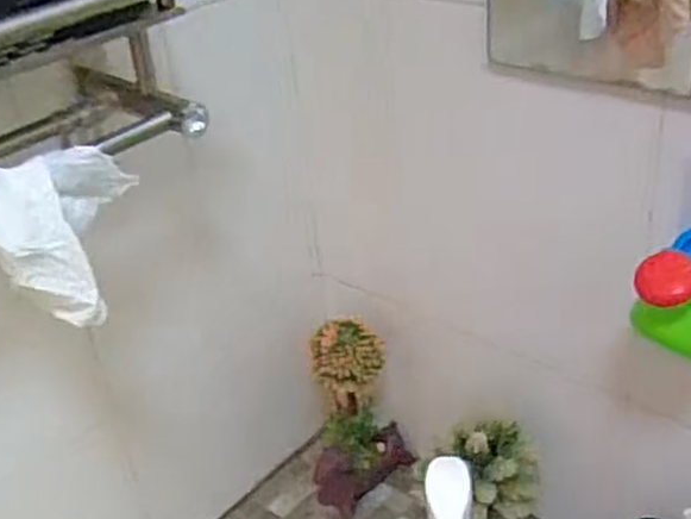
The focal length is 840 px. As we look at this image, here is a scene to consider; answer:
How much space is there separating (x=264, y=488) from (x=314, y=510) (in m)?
0.074

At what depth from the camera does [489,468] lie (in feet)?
2.482

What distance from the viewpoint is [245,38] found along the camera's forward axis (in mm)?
748

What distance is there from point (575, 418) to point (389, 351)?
0.708ft

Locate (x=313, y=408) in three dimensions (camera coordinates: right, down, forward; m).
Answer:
(-0.039, 0.181, 1.015)

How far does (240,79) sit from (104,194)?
9.48 inches

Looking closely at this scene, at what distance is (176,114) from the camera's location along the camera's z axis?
0.592 meters

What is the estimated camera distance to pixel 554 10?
36.48 inches

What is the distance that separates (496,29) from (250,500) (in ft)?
1.969

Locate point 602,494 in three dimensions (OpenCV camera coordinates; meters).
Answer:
(0.245, 0.224, 0.791)

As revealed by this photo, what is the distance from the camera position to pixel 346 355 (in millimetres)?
845

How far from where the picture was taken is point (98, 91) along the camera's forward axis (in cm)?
64.3

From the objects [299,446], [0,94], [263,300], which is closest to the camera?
[0,94]

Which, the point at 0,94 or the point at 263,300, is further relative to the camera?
the point at 263,300

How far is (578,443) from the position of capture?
802 mm

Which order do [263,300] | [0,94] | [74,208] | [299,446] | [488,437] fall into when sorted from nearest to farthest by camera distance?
[74,208] → [0,94] → [488,437] → [263,300] → [299,446]

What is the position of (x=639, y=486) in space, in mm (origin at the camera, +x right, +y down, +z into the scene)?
(271, 209, 765)

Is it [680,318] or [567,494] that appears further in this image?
[567,494]

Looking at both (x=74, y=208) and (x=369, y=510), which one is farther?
(x=369, y=510)

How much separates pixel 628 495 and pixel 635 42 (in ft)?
2.206

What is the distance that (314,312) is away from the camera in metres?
0.972

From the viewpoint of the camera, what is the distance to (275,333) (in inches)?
36.32

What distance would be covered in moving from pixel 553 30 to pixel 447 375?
40.3 cm
